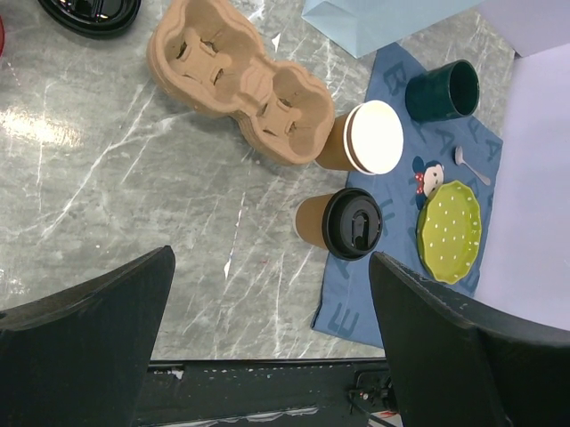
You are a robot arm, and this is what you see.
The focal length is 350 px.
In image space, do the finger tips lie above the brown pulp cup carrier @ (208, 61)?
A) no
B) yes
A
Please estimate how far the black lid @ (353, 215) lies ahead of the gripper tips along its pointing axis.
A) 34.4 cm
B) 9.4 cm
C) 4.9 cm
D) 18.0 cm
D
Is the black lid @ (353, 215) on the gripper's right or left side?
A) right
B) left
A
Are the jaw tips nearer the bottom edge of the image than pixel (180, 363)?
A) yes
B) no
B
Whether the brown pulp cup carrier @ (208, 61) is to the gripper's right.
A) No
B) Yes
A
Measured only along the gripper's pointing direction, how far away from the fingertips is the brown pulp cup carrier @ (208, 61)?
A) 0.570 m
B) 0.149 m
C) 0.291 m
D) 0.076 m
C
